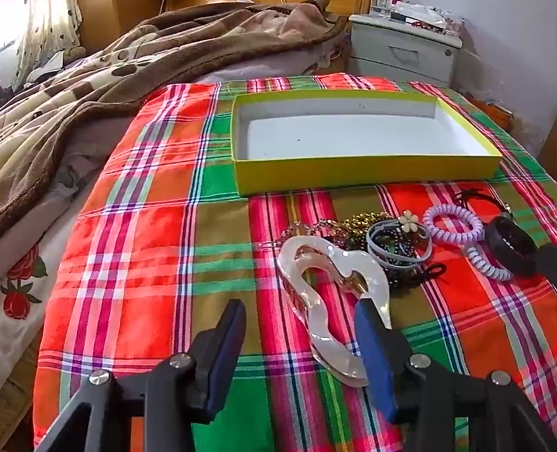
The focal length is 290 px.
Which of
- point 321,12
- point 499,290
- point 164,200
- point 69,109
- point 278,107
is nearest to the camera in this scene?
point 499,290

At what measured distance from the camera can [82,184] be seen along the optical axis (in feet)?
1.395

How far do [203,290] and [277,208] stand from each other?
0.288 feet

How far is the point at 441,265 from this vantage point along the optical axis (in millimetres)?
169

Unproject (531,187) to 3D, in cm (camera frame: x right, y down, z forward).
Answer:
(31.6, -5.2, 24.9)

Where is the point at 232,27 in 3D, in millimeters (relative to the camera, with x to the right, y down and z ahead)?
(-210, -830, 971)

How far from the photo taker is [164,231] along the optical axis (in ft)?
0.690

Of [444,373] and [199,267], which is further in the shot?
[199,267]

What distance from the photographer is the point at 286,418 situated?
0.123 meters

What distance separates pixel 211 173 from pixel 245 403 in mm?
201

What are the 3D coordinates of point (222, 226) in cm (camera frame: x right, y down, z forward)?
(-4.3, 0.0, 21.5)

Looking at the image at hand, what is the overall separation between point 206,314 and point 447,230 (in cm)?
19.7

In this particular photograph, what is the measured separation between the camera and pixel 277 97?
32.2cm

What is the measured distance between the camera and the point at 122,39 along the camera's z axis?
97.8 cm

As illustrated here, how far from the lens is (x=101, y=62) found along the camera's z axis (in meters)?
0.821

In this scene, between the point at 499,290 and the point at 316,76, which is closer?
the point at 499,290

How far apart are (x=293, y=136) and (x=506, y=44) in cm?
136.6

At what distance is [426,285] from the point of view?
0.173 metres

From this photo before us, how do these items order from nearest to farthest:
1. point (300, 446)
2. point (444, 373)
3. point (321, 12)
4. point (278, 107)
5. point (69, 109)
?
point (444, 373), point (300, 446), point (278, 107), point (69, 109), point (321, 12)

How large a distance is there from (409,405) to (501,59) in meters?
1.528

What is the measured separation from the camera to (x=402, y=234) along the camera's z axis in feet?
0.632
